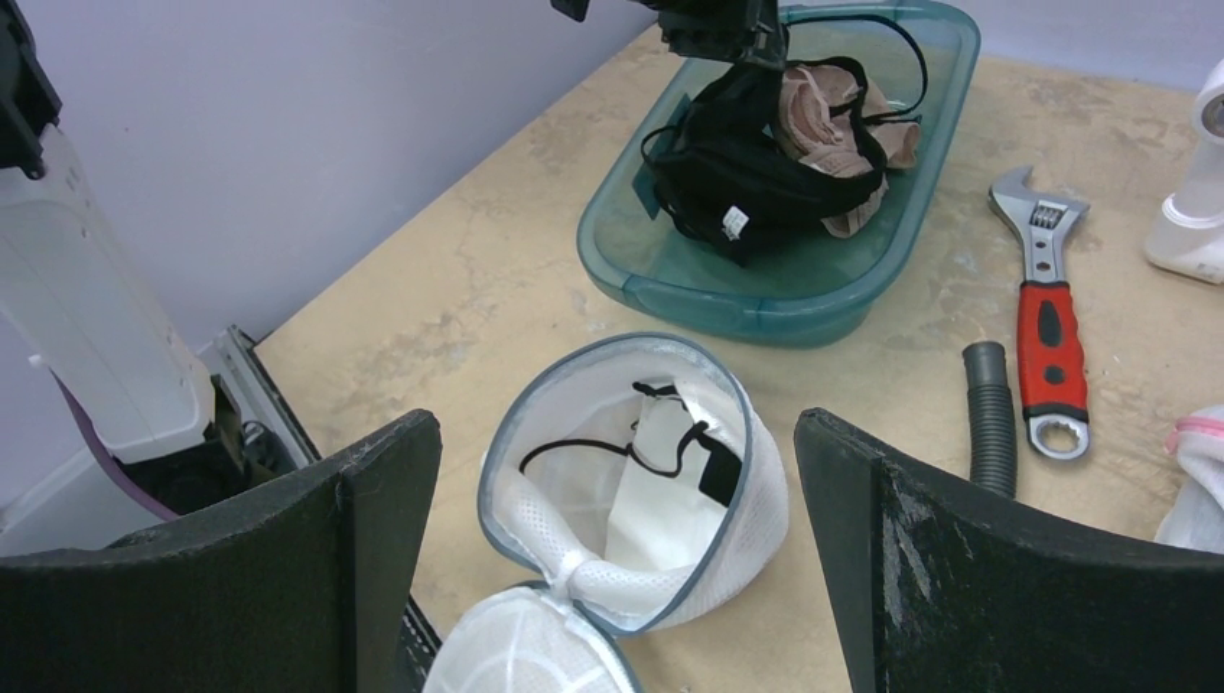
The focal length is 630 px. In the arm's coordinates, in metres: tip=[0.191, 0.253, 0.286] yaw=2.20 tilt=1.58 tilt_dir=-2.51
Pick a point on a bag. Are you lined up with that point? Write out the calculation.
Bag: at (631, 497)
Spot straight below the gripper: (773, 675)
Offset right in the image ≈ -0.076 m
Offset up in the image ≈ 0.113 m
Image right, in the arm's axes = (cos(yaw), sin(yaw)) = (cos(2.20), sin(2.20)) = (-0.589, 0.808)
Image up, in the arm's axes = (-sin(yaw), cos(yaw)) = (-0.808, -0.589)
Move = offset right × image right + offset up × image up = -0.076 × (-0.589, 0.808) + 0.113 × (-0.808, -0.589) = (-0.047, -0.128) m
Goal = tip + move = (0.191, 0.253) + (-0.047, -0.128) = (0.144, 0.125) m
Length of the move = √((-0.047)² + (-0.128)²) = 0.136 m
Lined up (within 0.02 m)? 0.136 ≥ 0.02, so no
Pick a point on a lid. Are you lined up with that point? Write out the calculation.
Lid: at (524, 646)
Spot straight below the gripper: (773, 675)
Offset right in the image ≈ -0.135 m
Offset up in the image ≈ 0.017 m
Image right, in the arm's axes = (cos(yaw), sin(yaw)) = (cos(2.20), sin(2.20)) = (-0.589, 0.808)
Image up, in the arm's axes = (-sin(yaw), cos(yaw)) = (-0.808, -0.589)
Move = offset right × image right + offset up × image up = -0.135 × (-0.589, 0.808) + 0.017 × (-0.808, -0.589) = (0.066, -0.119) m
Goal = tip + move = (0.191, 0.253) + (0.066, -0.119) = (0.257, 0.134) m
Length of the move = √(0.066² + (-0.119)²) = 0.136 m
Lined up (within 0.02 m)? 0.136 ≥ 0.02, so no
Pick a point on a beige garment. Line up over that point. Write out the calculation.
Beige garment: at (813, 145)
Spot straight below the gripper: (773, 675)
Offset right in the image ≈ 0.094 m
Offset up in the image ≈ 0.350 m
Image right, in the arm's axes = (cos(yaw), sin(yaw)) = (cos(2.20), sin(2.20)) = (-0.589, 0.808)
Image up, in the arm's axes = (-sin(yaw), cos(yaw)) = (-0.808, -0.589)
Move = offset right × image right + offset up × image up = 0.094 × (-0.589, 0.808) + 0.350 × (-0.808, -0.589) = (-0.338, -0.130) m
Goal = tip + move = (0.191, 0.253) + (-0.338, -0.130) = (-0.147, 0.123) m
Length of the move = √((-0.338)² + (-0.130)²) = 0.362 m
Lined up to begin with (within 0.02 m)? 0.362 ≥ 0.02, so no
